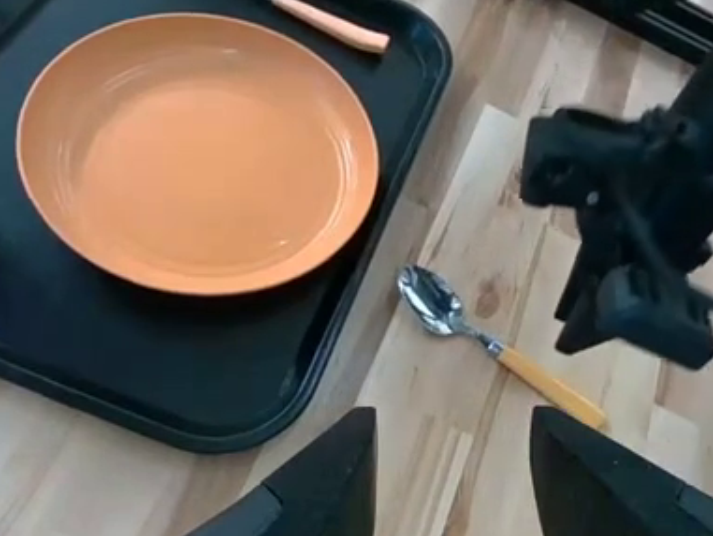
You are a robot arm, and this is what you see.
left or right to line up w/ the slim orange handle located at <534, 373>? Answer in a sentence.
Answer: In the photo, the slim orange handle located at <534, 373> is found to the right of the gripper.
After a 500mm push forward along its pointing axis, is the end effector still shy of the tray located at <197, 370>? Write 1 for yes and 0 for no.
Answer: 0
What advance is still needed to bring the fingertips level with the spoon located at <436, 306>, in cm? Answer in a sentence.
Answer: The along-axis distance from the fingertips to the spoon located at <436, 306> works out to 35.7cm.
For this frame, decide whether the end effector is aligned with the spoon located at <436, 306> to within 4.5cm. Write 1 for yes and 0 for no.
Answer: 0
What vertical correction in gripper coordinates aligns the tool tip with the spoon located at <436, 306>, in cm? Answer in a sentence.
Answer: In the gripper frame, the vertical correction needed to align with the spoon located at <436, 306> is 8.9cm down.
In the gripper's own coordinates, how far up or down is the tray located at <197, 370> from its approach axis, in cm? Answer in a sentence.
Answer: The gripper's vertical error to the tray located at <197, 370>, expressed in its own frame, is 11.0cm down.
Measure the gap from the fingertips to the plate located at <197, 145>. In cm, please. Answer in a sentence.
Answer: The separation between the fingertips and the plate located at <197, 145> measures 43.9cm.
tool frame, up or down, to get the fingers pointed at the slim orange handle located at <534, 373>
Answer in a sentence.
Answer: In the end effector's frame, the vertical direction toward the slim orange handle located at <534, 373> is down.
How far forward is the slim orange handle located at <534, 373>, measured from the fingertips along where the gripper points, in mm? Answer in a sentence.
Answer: Measured along the approach axis, the fingertips are short of the slim orange handle located at <534, 373> by 340mm.
